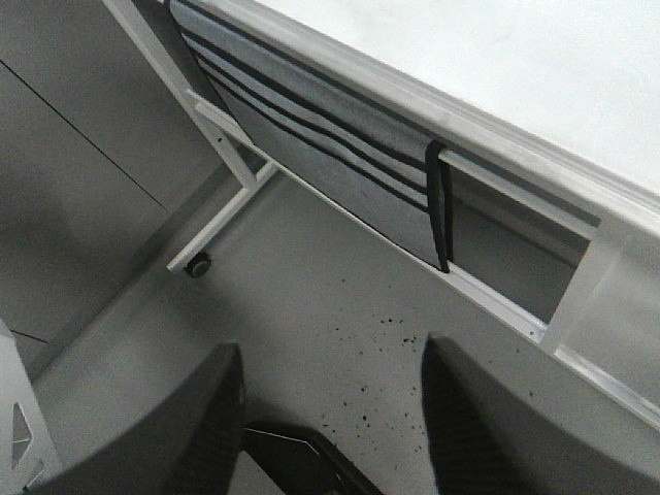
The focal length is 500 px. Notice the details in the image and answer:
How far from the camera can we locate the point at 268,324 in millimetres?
1163

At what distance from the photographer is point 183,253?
122.1cm

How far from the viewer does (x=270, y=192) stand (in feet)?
4.29

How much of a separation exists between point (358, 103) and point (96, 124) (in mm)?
673

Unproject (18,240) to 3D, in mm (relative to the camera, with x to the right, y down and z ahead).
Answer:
(-590, 8, 951)

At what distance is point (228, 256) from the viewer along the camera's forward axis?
1.26m

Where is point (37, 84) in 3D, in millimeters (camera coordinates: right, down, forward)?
(-482, -248, 828)

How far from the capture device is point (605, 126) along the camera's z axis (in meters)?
0.25

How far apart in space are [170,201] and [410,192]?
32.89 inches

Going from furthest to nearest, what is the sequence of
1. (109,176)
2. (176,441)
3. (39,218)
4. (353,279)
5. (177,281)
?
(177,281) → (353,279) → (109,176) → (39,218) → (176,441)

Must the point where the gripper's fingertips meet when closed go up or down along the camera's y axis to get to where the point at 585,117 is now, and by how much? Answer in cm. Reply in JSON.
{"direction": "up", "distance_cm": 9.2}

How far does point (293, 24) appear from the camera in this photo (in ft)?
1.20

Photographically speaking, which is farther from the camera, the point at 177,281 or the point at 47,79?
the point at 177,281

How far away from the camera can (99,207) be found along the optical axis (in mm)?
1055

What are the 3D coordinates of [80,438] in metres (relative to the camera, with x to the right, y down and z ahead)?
(-0.572, 0.457, 1.151)

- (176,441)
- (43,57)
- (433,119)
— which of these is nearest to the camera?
(176,441)

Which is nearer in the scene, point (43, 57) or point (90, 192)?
point (43, 57)

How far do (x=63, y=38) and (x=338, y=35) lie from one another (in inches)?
26.25

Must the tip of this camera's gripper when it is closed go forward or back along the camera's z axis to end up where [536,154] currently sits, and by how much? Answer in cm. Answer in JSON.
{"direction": "forward", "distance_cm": 16.0}

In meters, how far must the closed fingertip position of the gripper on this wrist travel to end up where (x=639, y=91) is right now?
0.21

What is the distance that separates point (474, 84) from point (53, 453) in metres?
0.51

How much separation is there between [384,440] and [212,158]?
736 mm

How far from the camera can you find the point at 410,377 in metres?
1.04

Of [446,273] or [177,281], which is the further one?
[177,281]

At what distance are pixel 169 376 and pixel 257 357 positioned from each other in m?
0.21

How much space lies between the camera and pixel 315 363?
1100 millimetres

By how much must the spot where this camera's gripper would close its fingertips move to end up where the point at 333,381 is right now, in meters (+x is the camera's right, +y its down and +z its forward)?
(-0.002, 0.275, 0.957)
